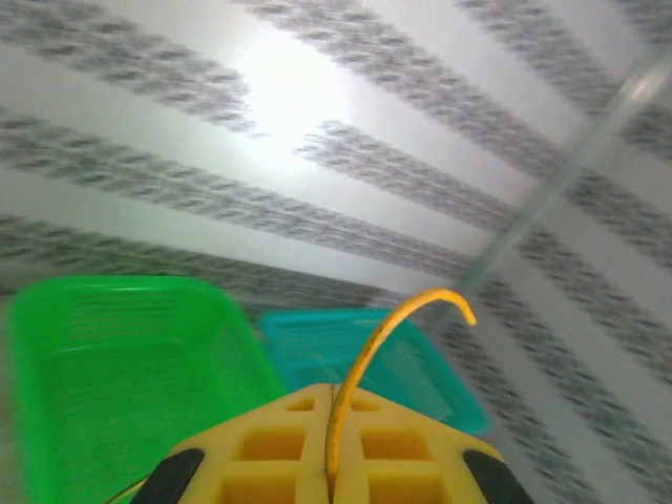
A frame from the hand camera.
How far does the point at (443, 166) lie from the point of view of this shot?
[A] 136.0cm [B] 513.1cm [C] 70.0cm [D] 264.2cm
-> C
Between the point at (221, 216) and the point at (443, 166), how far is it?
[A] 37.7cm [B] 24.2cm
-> A
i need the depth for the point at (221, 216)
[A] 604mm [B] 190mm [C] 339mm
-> A
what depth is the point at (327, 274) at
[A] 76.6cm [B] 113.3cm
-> A
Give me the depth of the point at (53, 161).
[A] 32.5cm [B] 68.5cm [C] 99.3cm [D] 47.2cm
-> D
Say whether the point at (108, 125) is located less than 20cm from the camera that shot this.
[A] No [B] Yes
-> A
